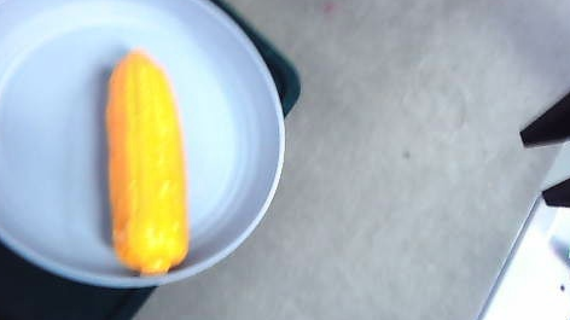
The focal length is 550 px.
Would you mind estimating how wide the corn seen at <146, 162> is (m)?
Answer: about 0.05 meters
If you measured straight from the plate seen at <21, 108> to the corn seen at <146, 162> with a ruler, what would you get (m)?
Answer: about 0.09 meters
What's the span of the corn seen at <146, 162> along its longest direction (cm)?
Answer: about 15 centimeters
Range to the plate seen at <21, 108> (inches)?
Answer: about 13 inches
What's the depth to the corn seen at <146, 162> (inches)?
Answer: about 13 inches
